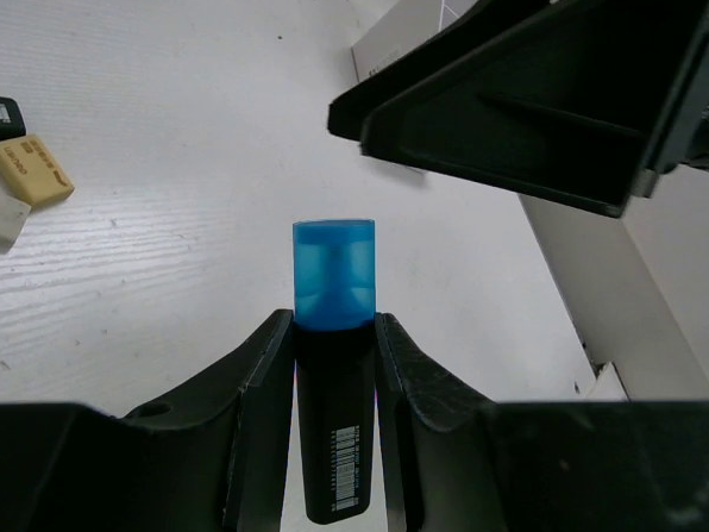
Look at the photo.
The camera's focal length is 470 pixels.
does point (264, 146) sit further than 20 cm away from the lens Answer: Yes.
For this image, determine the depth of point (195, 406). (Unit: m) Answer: 0.074 m.
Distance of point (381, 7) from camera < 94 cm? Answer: Yes.
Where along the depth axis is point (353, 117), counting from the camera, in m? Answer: 0.168 m.
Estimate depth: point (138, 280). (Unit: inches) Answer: 10.1 in.
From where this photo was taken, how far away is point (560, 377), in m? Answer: 0.609 m.
